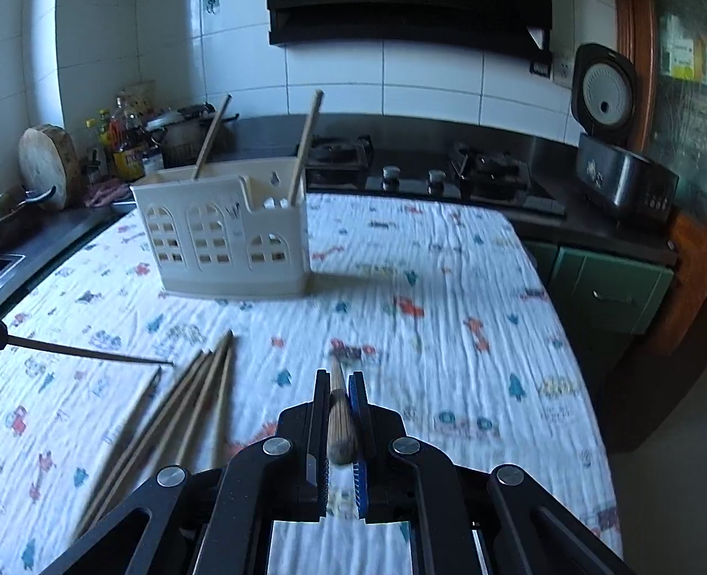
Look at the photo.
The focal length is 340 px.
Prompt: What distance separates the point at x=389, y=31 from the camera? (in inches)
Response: Approx. 32.6 inches.

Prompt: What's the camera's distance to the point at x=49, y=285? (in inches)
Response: Approx. 15.9 inches.

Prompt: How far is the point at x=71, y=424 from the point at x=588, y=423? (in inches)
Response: Approx. 18.8 inches.

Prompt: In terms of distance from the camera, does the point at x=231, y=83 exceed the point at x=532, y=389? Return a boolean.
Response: True

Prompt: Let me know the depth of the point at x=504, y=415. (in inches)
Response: Approx. 9.9 inches.

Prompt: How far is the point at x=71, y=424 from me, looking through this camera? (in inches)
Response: Approx. 8.5 inches.

